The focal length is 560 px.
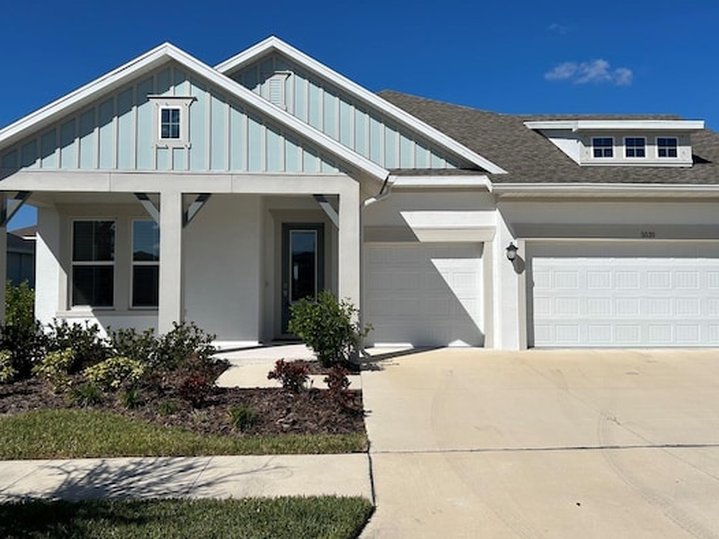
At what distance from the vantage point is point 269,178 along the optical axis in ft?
31.8

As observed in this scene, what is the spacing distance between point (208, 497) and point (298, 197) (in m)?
8.13

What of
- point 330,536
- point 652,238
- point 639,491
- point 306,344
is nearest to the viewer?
point 330,536

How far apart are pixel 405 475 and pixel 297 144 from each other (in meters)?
6.40

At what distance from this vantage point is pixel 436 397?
7877mm

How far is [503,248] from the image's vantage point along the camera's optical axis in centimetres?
1158

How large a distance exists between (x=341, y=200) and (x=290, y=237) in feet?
9.68

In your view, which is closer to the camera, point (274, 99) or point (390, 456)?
point (390, 456)

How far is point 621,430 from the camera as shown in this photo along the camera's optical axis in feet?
20.8

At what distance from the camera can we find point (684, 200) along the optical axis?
1164 cm

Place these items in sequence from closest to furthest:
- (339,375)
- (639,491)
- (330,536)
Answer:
(330,536) → (639,491) → (339,375)

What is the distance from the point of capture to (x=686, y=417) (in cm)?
682

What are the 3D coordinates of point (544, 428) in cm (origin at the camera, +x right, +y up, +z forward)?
(215, -185, 642)

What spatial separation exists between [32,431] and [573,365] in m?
8.33

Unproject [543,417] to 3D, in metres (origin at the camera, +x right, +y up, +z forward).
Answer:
(2.28, -1.84, 6.85)

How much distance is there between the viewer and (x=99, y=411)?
6.95m

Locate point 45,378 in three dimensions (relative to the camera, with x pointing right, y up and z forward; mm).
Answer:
(-4625, -1600, 8445)

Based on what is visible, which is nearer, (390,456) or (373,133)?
(390,456)

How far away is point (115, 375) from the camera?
7868mm

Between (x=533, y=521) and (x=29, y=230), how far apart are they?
3144cm

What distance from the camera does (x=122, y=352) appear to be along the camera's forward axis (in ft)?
28.3

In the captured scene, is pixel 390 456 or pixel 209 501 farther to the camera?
pixel 390 456

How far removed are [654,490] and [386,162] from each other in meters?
9.15
